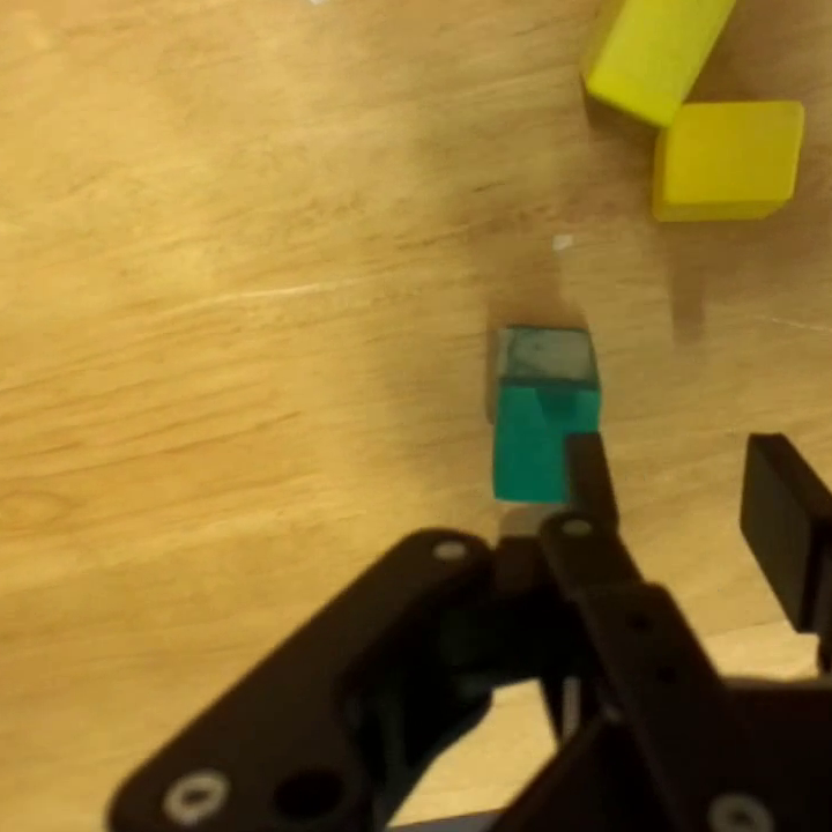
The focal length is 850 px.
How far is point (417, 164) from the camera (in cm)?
19.7
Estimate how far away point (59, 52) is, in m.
0.183
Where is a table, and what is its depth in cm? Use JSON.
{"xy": [141, 381], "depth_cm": 22.6}
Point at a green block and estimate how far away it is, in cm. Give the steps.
Position in the image: (539, 406)
Edges: (495, 413), (599, 417)
Size in the image = √((599 - 495)² + (417 - 413)²) = 104 px
True size ≈ 2.3 cm
Depth = focal length × true size / size in the image = 850 × 2.3 / 104 = 18.8 cm
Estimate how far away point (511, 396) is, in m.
0.183
